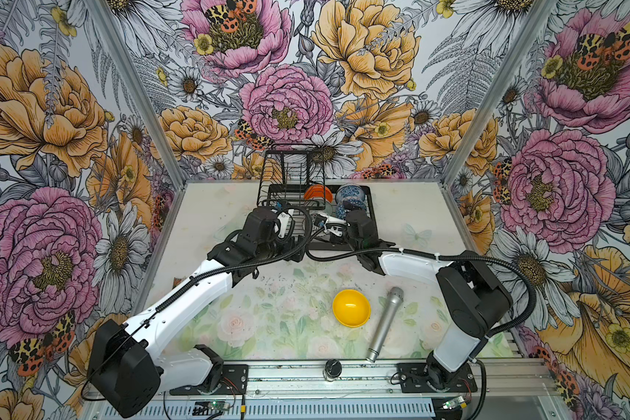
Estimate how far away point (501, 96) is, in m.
0.942
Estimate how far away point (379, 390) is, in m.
0.746
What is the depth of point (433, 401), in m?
0.727
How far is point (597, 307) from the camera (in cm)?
64.6
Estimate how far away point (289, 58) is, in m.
0.888
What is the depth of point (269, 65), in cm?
90.4
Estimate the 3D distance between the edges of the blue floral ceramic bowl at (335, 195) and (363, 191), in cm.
11.3
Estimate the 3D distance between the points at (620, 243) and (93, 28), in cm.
137.7
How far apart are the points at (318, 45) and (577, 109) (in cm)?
69.7
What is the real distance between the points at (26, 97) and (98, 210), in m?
0.312
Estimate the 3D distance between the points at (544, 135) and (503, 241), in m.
0.354
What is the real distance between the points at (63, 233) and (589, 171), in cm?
125.2
